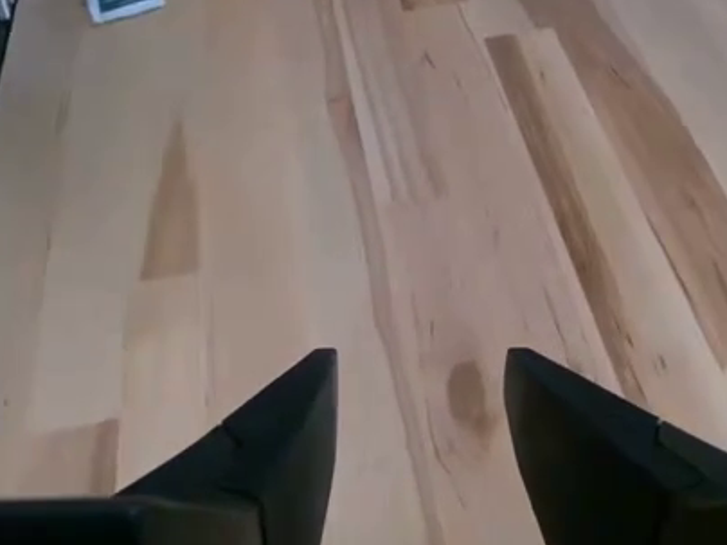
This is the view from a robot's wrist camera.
<question>The spot at (501, 13): less than 200 millimeters from camera? Answer in JSON.</question>
<answer>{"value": false}</answer>
<question>need distance the spot at (688, 173) to the spot at (15, 178)
Answer in millimeters. Answer in JSON.</question>
<answer>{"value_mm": 370}</answer>
<question>Please tell me whether the spot at (452, 142) or the spot at (276, 38) is farther from the camera. Answer in JSON.</question>
<answer>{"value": "spot at (276, 38)"}</answer>
